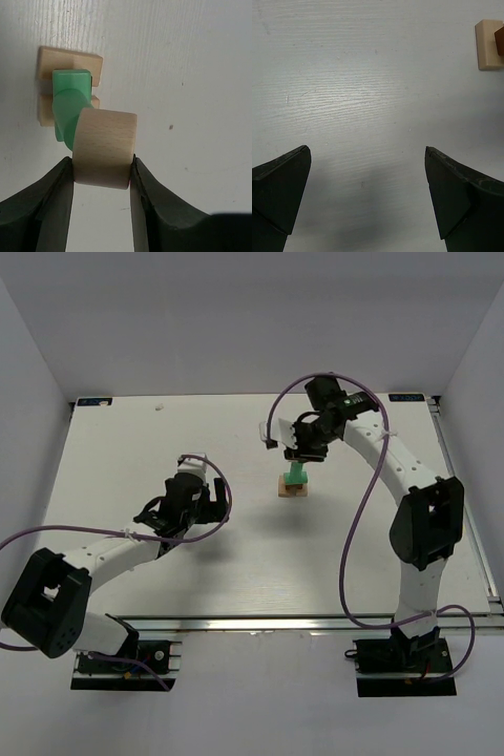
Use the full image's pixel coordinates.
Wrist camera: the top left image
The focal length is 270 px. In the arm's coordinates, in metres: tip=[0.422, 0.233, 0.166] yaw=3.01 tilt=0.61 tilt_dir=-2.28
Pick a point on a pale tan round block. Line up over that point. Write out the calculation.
Pale tan round block: pixel (103, 147)
Spot straight below the gripper: (102, 162)
Error right in the image ≈ -0.003 m
Error up in the image ≈ 0.014 m
Image right, in the arm's axes = (cos(yaw), sin(yaw)) = (cos(3.01), sin(3.01)) = (-0.991, 0.131)
Image up, in the arm's axes = (-sin(yaw), cos(yaw)) = (-0.131, -0.991)
Move = error right × image right + error up × image up = -0.003 × (-0.991, 0.131) + 0.014 × (-0.131, -0.991) = (0.001, -0.014) m
Target = tip + move = (0.422, 0.233) + (0.001, -0.014) = (0.423, 0.219) m
Distance to move = √(0.001² + (-0.014)²) = 0.014 m
Lined up to begin with (within 0.02 m)? 0.014 < 0.02, so yes
